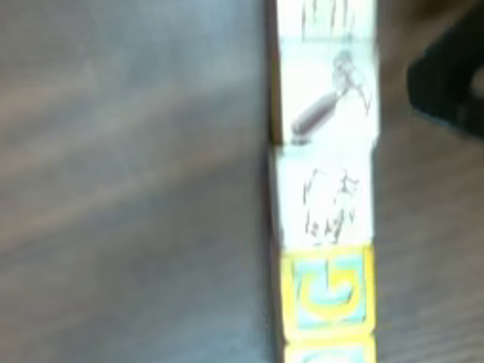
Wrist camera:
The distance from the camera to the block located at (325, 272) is 18.9 cm.
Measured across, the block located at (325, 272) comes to 2.9 cm.
